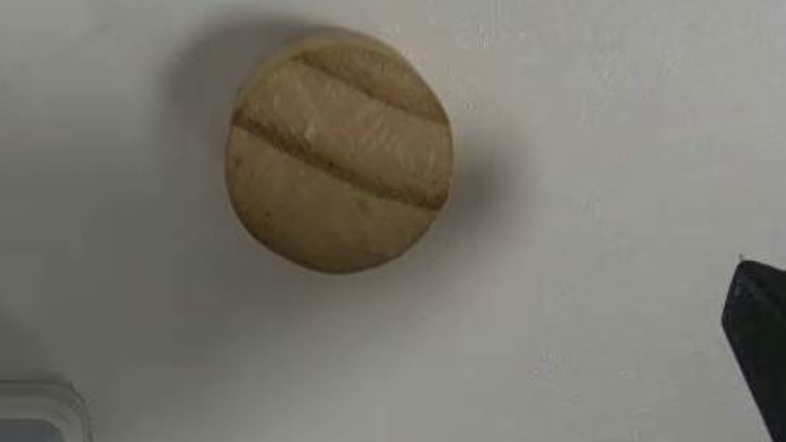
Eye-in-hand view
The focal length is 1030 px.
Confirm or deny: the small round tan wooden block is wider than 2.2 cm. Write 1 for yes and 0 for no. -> 1
